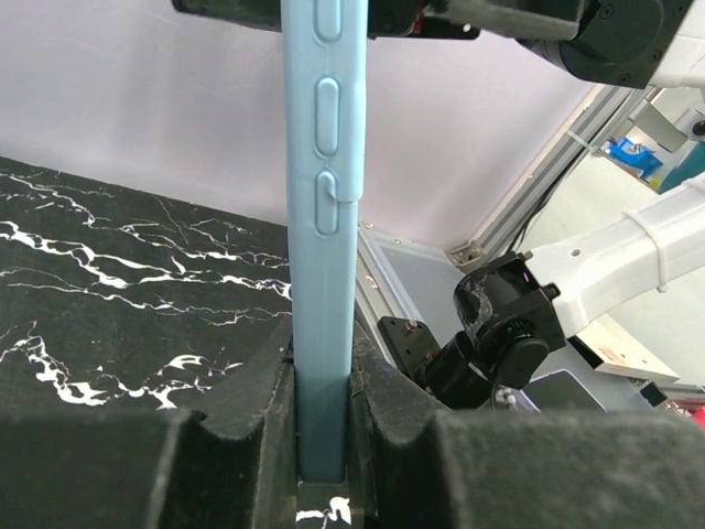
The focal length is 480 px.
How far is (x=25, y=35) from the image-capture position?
37.9 cm

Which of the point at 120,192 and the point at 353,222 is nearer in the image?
the point at 353,222

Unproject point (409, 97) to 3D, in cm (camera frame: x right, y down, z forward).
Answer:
(6.7, -19.7, 56.9)

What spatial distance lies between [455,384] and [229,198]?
321 millimetres

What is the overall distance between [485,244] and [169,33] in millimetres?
543

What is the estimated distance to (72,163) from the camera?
44.4cm

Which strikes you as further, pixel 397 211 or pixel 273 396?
pixel 397 211

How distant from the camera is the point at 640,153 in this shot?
239.5 centimetres

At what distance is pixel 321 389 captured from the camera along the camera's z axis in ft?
0.318

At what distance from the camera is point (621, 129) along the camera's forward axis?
2.226 feet

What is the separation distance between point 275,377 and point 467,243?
721 millimetres

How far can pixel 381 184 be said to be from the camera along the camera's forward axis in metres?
0.640

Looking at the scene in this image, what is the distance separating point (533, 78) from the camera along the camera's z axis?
0.621m

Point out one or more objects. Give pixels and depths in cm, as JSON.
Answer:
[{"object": "light blue phone", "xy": [323, 220], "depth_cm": 7.9}]

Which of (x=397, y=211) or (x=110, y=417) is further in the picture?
(x=397, y=211)

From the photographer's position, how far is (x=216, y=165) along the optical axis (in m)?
0.516

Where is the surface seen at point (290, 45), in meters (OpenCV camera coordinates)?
(-0.009, -0.031, 0.067)

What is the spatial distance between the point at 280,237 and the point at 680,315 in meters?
1.990
